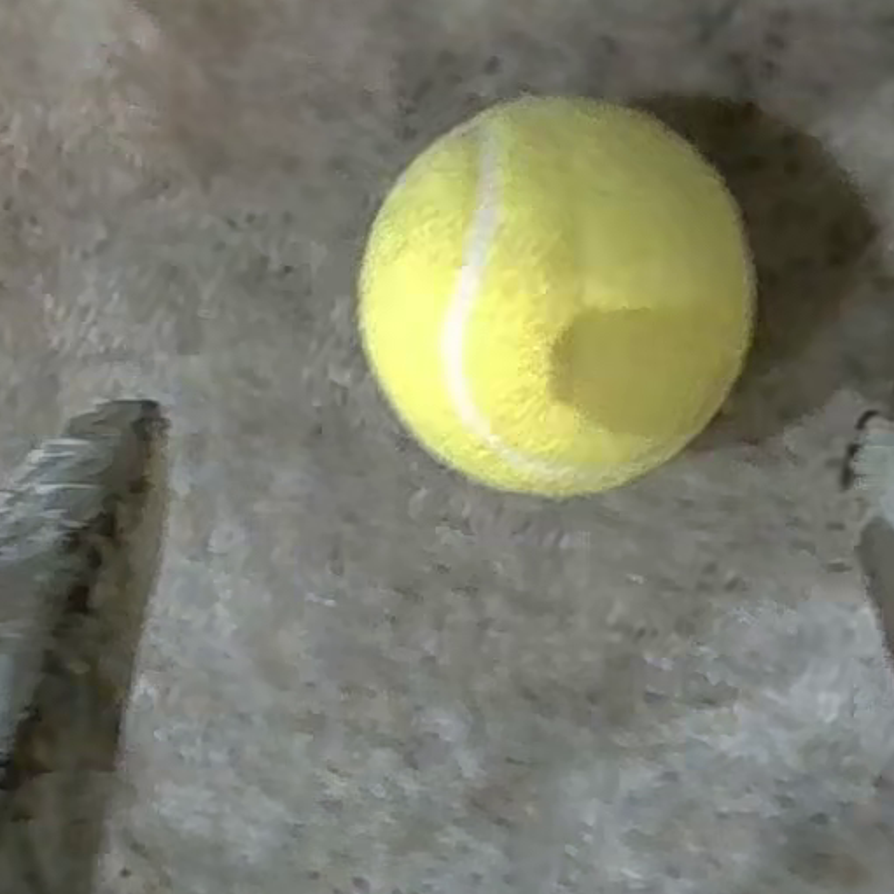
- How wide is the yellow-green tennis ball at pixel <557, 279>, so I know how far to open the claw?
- Something like 0.063 m.
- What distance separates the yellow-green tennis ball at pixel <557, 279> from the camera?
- The depth is 0.167 m.
